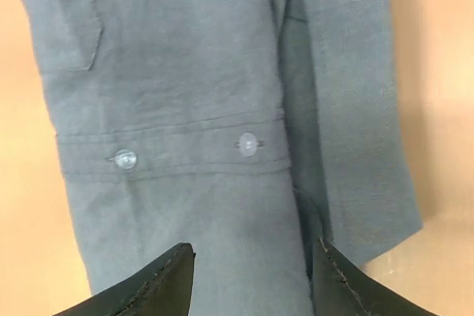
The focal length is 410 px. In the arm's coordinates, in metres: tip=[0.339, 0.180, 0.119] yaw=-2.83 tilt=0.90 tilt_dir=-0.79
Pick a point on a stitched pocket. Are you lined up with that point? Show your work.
Stitched pocket: at (68, 9)
Going straight down, the gripper lands at: (324, 222)
Offset right in the picture ≈ -0.122 m
Offset up in the picture ≈ 0.113 m
Picture right, in the arm's axes = (cos(yaw), sin(yaw)) = (cos(-2.83), sin(-2.83)) = (-0.952, -0.307)
Picture up, in the arm's axes = (-sin(yaw), cos(yaw)) = (0.307, -0.952)
Move = offset right · picture right + offset up · picture up = -0.122 · (-0.952, -0.307) + 0.113 · (0.307, -0.952) = (0.151, -0.070) m
New position = tip + move = (0.339, 0.180) + (0.151, -0.070) = (0.490, 0.110) m
Distance to move = √(0.151² + (-0.070)²) = 0.166 m
Lined up (within 0.02 m)? 0.166 ≥ 0.02, so no
